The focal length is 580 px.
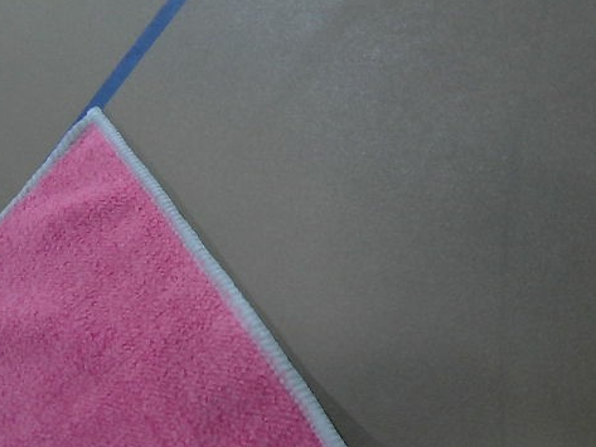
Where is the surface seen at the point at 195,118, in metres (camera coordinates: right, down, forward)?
(-0.043, -0.044, 0.246)

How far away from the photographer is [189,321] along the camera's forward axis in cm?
21.4

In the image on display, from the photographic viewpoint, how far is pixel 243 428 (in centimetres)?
19.2

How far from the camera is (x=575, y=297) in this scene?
0.17m

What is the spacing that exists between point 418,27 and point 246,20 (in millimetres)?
76

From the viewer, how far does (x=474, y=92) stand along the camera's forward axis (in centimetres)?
19.7

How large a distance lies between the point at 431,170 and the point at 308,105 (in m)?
0.06

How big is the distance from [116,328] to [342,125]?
0.387ft

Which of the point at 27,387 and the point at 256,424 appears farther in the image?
the point at 27,387

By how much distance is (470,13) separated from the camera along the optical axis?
207 millimetres

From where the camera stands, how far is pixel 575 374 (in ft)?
0.53

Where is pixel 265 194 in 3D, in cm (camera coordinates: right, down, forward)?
(-1.2, -1.1, 22.0)

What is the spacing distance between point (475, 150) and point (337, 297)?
0.215 feet

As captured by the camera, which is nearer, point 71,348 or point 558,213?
point 558,213

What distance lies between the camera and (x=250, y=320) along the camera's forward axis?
20.5cm

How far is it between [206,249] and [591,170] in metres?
0.13

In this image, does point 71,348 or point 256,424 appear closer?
point 256,424

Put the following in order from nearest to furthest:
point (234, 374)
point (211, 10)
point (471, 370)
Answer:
point (471, 370) < point (234, 374) < point (211, 10)

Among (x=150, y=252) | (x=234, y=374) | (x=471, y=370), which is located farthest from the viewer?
(x=150, y=252)

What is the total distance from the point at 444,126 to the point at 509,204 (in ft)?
0.12

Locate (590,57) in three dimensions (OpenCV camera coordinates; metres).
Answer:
(0.089, -0.051, 0.185)

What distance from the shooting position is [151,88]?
263 mm

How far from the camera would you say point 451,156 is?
194 millimetres
